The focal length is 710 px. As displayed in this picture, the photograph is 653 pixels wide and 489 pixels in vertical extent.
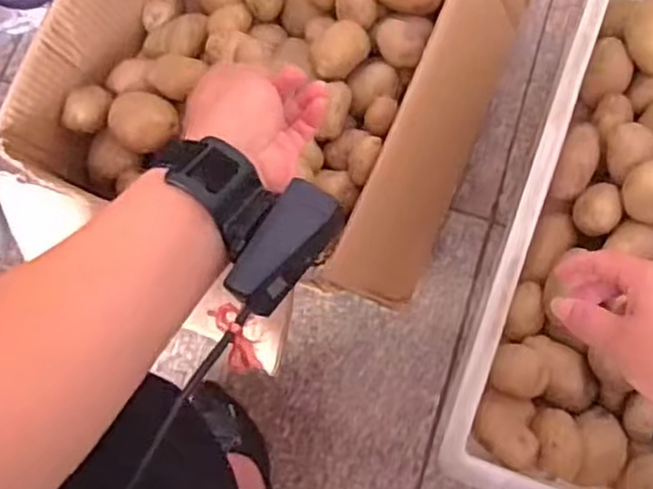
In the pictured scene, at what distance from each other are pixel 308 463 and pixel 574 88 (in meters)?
0.471

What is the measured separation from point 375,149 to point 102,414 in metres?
0.339

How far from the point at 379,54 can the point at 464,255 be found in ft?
0.821

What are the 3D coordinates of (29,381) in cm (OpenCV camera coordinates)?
(-12.4, 5.6, 33.0)

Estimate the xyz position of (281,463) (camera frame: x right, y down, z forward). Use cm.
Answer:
(-4.2, 21.9, 76.6)

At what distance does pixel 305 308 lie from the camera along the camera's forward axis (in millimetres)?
783

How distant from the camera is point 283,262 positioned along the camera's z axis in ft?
1.220

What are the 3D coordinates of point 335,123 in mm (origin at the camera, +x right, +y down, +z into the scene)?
(9, -109, 624)

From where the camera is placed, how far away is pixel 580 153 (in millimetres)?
575

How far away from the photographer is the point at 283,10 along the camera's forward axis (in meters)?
0.730

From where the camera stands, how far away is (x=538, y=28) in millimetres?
799

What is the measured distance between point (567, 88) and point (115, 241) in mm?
337

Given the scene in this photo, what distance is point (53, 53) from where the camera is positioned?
0.670 metres

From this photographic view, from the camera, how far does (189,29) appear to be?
70.6 cm

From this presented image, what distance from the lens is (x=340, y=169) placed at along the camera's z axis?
0.644 metres

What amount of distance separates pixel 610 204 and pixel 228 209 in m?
0.330

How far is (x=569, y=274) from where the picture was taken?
462mm

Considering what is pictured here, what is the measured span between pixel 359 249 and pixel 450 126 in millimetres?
161
